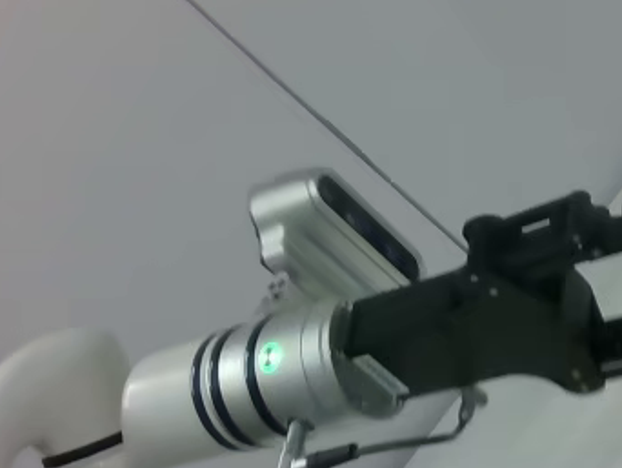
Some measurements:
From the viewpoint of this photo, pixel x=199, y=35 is 909 millimetres away.
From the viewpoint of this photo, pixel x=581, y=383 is 456 millimetres away.
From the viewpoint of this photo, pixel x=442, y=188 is 938 millimetres away.
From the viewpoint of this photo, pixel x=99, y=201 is 887 millimetres away.
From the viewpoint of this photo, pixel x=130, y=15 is 900 millimetres away.
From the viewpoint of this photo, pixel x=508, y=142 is 951 millimetres away.
